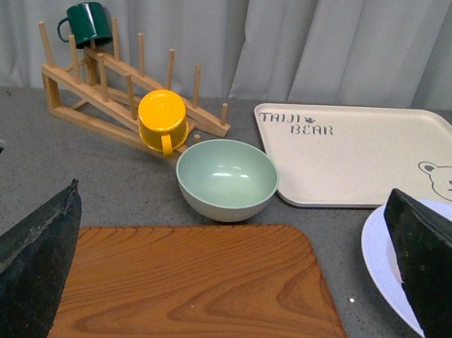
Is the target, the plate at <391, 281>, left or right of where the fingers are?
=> right
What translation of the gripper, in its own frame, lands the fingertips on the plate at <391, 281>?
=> right 19.9 cm / down 26.6 cm / forward 17.7 cm
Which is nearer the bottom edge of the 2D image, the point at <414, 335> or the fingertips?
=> the point at <414, 335>
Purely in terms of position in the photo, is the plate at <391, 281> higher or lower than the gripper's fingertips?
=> lower
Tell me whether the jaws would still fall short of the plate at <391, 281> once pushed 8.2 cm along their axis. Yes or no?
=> yes
